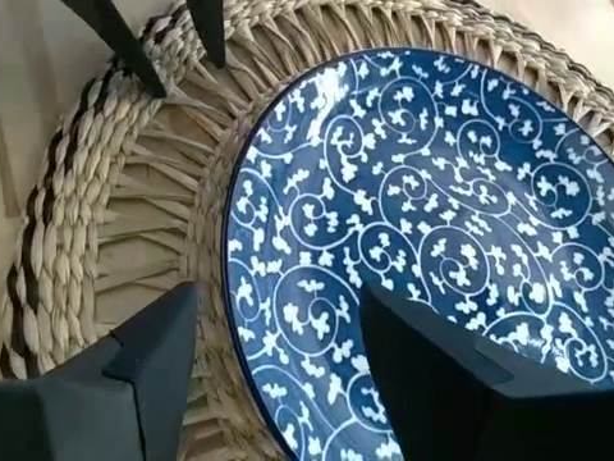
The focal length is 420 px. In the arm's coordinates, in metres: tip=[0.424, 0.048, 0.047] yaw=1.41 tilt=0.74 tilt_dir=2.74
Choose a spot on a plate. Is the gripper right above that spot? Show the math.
Plate: pixel (422, 185)
Where the gripper would land: (255, 323)
Gap right in the image ≈ 0.087 m
Gap up in the image ≈ 0.070 m
Image right, in the arm's axes = (cos(yaw), sin(yaw)) = (cos(1.41), sin(1.41)) = (0.160, 0.987)
Image up, in the arm's axes = (-sin(yaw), cos(yaw)) = (-0.987, 0.160)
Move = gap right · image right + gap up · image up = 0.087 · (0.160, 0.987) + 0.070 · (-0.987, 0.160) = (-0.055, 0.097) m
Target = tip + move = (0.424, 0.048) + (-0.055, 0.097) = (0.369, 0.145) m
Length of the move = √((-0.055)² + 0.097²) = 0.112 m
Lined up (within 0.02 m)? 0.112 ≥ 0.02, so no
